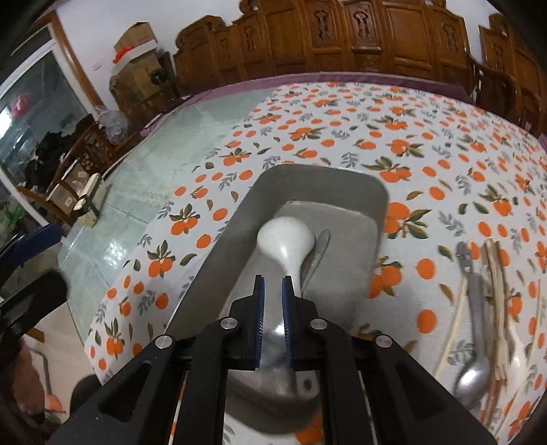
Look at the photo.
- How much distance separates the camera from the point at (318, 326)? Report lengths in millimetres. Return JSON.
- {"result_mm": 77}
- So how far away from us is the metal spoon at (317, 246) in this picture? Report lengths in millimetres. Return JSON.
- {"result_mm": 199}
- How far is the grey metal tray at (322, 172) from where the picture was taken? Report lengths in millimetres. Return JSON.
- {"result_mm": 190}
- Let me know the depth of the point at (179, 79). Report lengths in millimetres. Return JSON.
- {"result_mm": 1363}
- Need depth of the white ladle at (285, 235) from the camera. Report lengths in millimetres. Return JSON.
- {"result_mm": 188}
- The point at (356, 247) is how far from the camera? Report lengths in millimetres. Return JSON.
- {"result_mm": 187}
